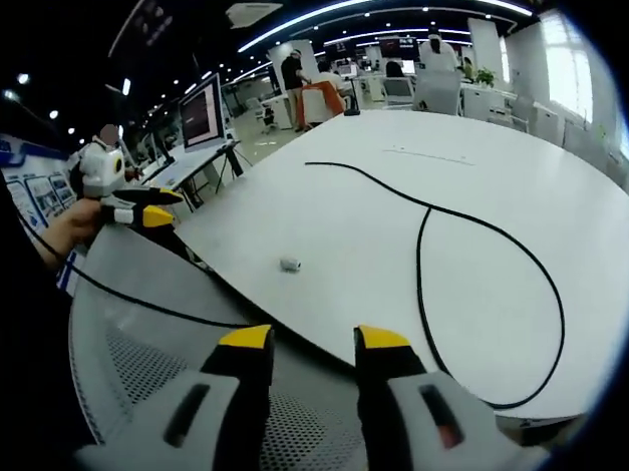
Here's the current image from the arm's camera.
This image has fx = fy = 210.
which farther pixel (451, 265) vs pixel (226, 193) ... Pixel (226, 193).
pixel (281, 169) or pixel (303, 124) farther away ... Pixel (303, 124).
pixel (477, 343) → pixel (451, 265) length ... 13.0 centimetres.
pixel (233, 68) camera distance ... 420.3 centimetres.
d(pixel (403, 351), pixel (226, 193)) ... 69.6 centimetres.
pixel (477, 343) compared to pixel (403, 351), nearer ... Pixel (403, 351).
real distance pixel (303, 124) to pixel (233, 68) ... 377.7 centimetres.
